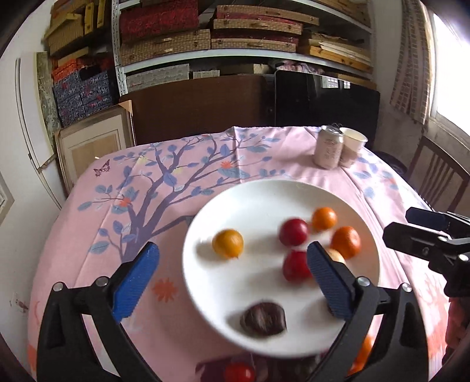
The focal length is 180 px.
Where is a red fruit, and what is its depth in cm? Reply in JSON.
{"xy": [294, 230], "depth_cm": 20.6}
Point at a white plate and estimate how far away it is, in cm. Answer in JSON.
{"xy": [222, 287], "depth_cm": 18.8}
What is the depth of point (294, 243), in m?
0.208
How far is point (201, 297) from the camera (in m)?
0.159
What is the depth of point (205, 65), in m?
0.926
